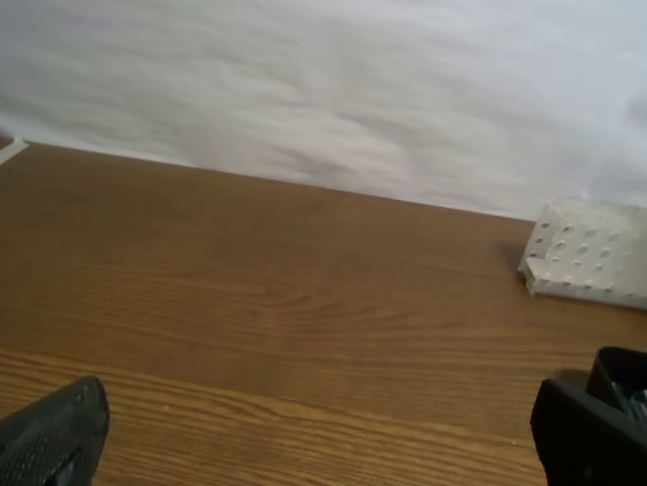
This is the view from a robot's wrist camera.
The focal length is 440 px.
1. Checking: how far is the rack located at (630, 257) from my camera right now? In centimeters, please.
around 43.4 cm
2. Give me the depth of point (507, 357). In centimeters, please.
around 37.2 cm
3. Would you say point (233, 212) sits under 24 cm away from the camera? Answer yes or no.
no
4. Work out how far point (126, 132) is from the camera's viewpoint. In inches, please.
around 25.1 in
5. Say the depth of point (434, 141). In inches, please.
around 23.1 in
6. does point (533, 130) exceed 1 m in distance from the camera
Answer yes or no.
no
